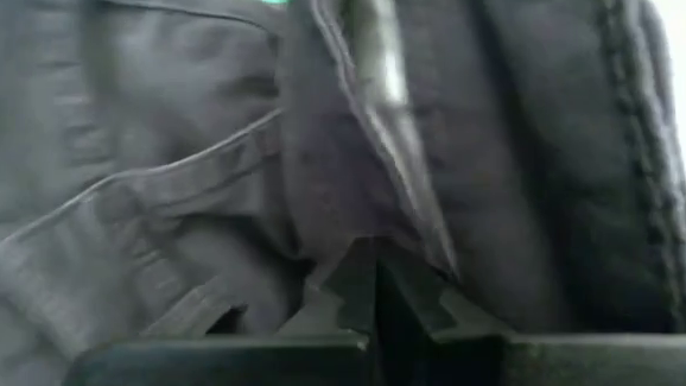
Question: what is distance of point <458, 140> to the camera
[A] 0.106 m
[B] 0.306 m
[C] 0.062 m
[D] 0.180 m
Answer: [A]

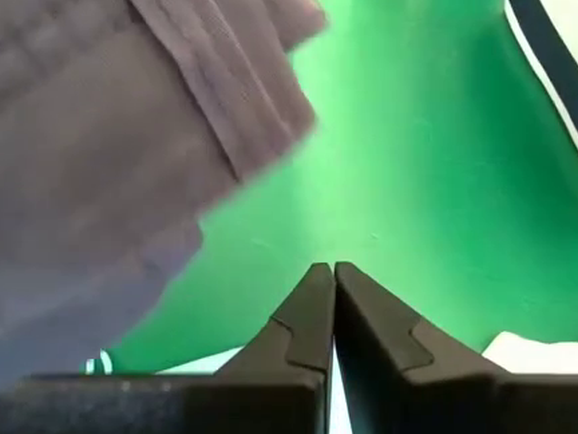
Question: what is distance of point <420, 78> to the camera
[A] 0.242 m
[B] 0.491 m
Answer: [B]

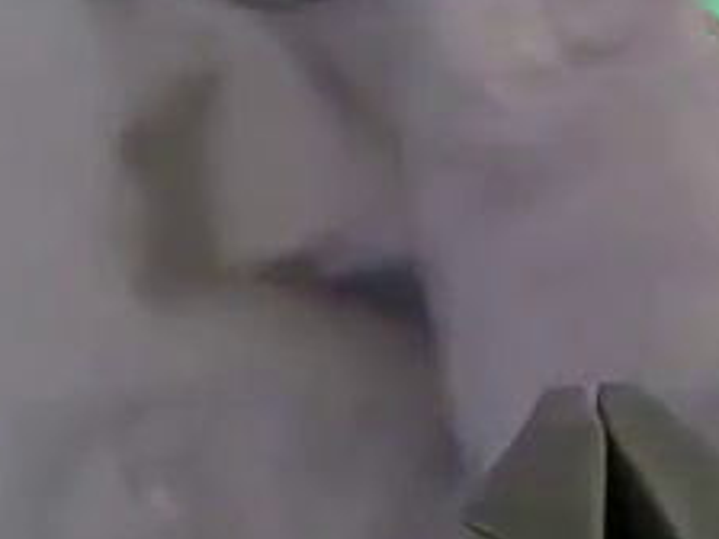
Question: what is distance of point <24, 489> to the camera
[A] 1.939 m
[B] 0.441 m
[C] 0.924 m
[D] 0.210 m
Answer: [D]

